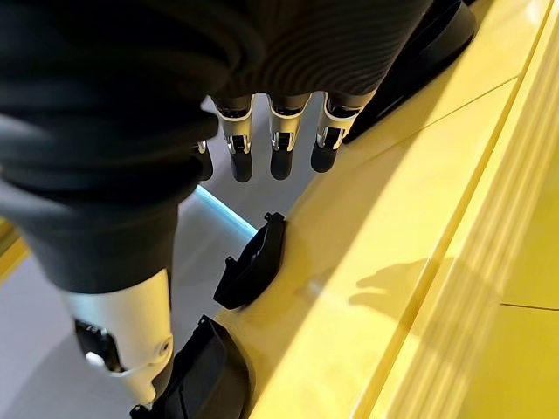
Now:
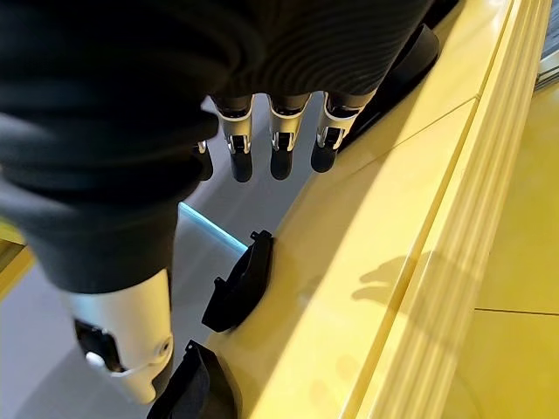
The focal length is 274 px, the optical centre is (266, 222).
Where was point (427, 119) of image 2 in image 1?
[461, 99]
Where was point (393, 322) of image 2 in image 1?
[419, 306]
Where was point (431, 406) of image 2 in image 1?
[454, 392]
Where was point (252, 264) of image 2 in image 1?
[265, 246]
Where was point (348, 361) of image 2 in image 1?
[369, 344]
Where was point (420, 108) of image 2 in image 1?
[453, 89]
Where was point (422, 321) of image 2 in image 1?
[451, 307]
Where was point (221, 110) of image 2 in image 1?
on the gripper
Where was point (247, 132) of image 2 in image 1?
on the gripper
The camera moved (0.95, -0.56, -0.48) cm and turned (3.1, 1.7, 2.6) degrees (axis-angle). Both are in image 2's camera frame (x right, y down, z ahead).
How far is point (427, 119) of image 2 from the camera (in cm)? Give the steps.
Same point in image 1: (461, 99)
Lens distortion: small
With the camera's turn undone = (461, 99) rotated by (-3.1, -1.7, -2.6) degrees = (440, 111)
Parallax in x = 440 - 427 = 13 px
Pixels from centre = 440 - 266 = 174 px
Depth = (focal length * move right - pixels from centre * move ahead) / parallax = (274 * 0.95 - 174 * (-0.48)) / 13 = (260.3 - (-83.52)) / 13 = 343.82 / 13 = 26.4 cm
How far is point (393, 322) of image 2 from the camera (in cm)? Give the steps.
Same point in image 1: (419, 306)
Lens distortion: small
With the camera's turn undone = (419, 306) rotated by (-3.1, -1.7, -2.6) degrees = (415, 314)
Parallax in x = 415 - 393 = 22 px
Pixels from centre = 415 - 266 = 149 px
Depth = (focal length * move right - pixels from centre * move ahead) / parallax = (274 * 0.95 - 149 * (-0.48)) / 22 = (260.3 - (-71.52)) / 22 = 331.82 / 22 = 15.1 cm
